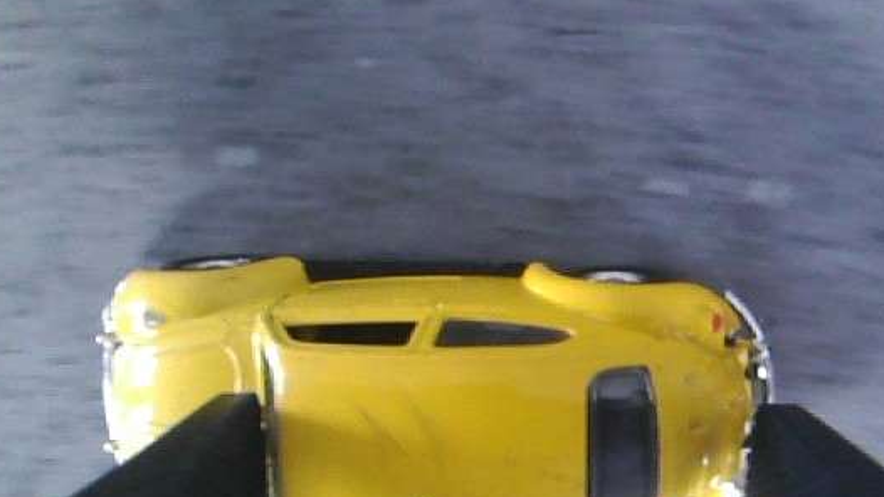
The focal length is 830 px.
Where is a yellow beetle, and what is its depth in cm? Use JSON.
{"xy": [503, 425], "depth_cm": 11.0}
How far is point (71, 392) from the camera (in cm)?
16.0
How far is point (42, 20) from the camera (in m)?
0.15
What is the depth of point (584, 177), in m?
0.14
